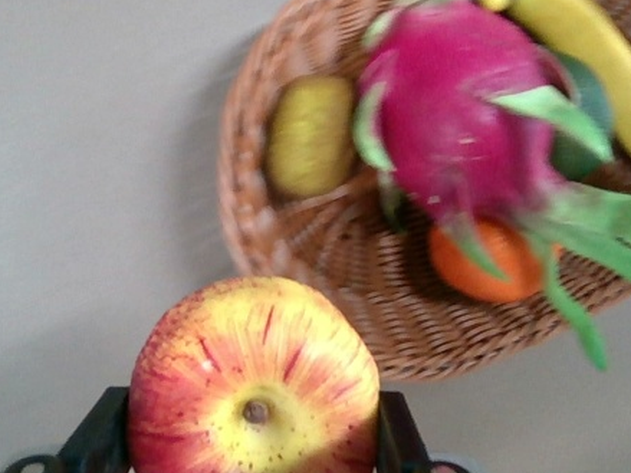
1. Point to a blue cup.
I'd need a view that shows the blue cup, and this one doesn't.
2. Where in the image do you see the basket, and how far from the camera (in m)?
(298, 230), 0.334 meters
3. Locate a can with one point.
I can't answer that: there isn't a can in the photo.
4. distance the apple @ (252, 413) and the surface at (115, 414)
0.035 meters
